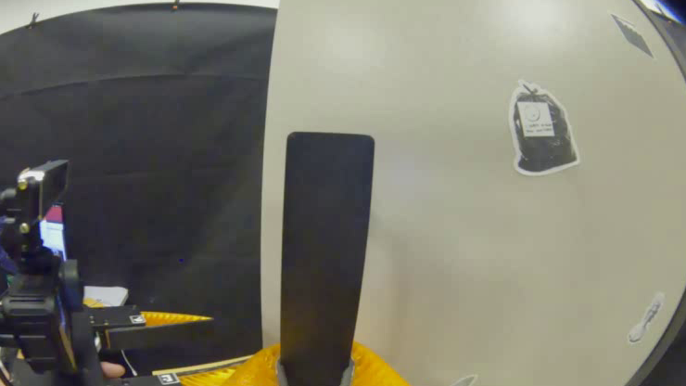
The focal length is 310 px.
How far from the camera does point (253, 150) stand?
1098 millimetres

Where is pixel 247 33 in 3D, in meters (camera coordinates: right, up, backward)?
(-0.396, 0.831, -1.131)

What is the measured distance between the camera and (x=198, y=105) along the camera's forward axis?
1186mm

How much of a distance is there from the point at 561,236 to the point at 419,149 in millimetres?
89

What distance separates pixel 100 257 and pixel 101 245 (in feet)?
0.194

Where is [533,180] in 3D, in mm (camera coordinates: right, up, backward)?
(94, 10, -127)

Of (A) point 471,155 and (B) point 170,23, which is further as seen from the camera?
(B) point 170,23

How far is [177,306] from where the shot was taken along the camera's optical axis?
117.4cm

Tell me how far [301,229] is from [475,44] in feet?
0.479

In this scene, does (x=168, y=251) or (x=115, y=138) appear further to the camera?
(x=168, y=251)

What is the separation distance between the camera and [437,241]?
14.4 cm

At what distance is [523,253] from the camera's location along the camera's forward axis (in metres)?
0.127

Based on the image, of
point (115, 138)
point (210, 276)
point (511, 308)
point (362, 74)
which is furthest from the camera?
point (210, 276)

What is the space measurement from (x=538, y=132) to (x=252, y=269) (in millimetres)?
1093

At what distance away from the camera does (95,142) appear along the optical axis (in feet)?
2.788

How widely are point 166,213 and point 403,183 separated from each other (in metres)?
1.250

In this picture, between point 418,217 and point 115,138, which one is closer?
point 418,217

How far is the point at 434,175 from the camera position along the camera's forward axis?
0.477 ft

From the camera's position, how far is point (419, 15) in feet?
0.491

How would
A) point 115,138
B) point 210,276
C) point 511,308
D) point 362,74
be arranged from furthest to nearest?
1. point 210,276
2. point 115,138
3. point 362,74
4. point 511,308

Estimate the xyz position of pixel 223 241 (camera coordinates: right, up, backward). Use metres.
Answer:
(-0.471, -0.212, -1.107)

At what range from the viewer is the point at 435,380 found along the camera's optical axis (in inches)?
5.42

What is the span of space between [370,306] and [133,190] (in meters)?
1.210
